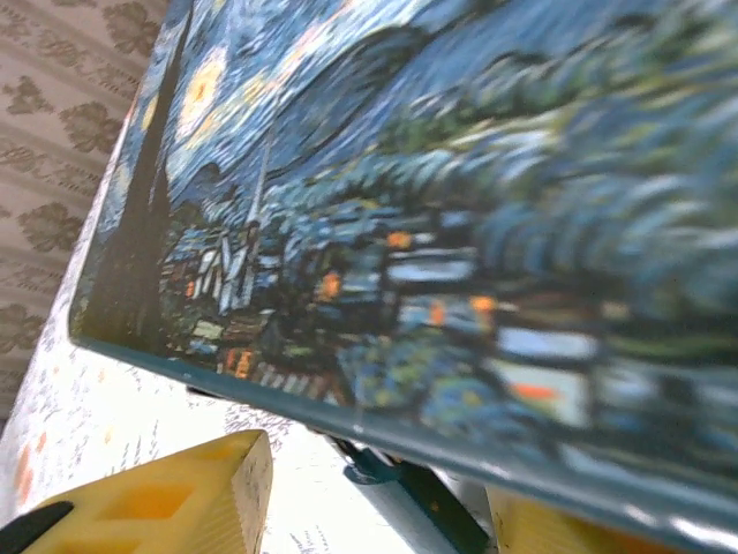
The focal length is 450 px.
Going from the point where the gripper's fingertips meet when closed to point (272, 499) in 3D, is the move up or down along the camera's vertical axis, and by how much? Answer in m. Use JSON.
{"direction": "down", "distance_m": 0.044}

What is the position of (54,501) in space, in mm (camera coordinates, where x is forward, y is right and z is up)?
(65, -47, -33)

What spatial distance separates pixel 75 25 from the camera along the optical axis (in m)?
0.552

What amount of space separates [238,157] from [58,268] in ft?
2.139

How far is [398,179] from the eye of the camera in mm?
47

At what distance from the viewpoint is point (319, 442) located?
0.151 meters

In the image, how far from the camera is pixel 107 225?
0.404 feet

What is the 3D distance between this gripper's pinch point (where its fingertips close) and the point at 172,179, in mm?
72

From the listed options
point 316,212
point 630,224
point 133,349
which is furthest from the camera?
point 133,349

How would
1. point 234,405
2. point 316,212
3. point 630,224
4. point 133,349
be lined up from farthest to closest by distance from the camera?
point 234,405
point 133,349
point 316,212
point 630,224

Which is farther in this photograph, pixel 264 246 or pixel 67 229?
pixel 67 229

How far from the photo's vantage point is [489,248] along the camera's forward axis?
37 millimetres

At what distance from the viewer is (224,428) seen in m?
0.194

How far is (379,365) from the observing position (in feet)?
0.137

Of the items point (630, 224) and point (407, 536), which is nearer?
point (630, 224)

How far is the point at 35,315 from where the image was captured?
0.589 m

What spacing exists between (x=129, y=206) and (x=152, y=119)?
26 millimetres

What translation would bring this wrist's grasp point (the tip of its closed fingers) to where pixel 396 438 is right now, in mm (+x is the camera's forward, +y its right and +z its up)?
(-55, 1, 22)

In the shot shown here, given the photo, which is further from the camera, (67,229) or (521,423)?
(67,229)

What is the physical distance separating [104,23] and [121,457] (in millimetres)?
563

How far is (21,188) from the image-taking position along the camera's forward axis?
55.3 centimetres

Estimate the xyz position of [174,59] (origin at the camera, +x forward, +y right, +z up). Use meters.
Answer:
(0.123, -0.054, 0.060)

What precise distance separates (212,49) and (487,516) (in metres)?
0.125

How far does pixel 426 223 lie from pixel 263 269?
0.088 ft

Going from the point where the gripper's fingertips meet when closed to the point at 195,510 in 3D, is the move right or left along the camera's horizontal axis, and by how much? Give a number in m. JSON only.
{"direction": "left", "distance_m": 0.026}

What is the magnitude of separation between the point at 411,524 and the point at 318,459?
0.066 meters

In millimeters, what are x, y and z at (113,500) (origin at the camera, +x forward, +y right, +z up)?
(65, -38, -33)
